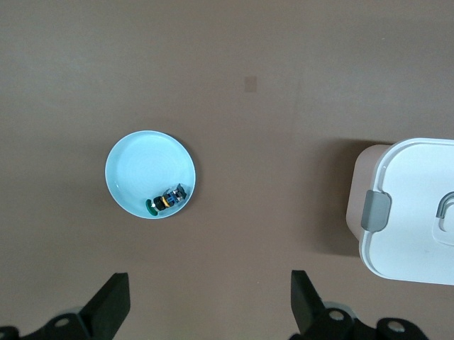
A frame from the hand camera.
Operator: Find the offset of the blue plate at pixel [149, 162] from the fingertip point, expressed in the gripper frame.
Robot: 15.7 cm to the left, 4.8 cm up, 41.4 cm forward
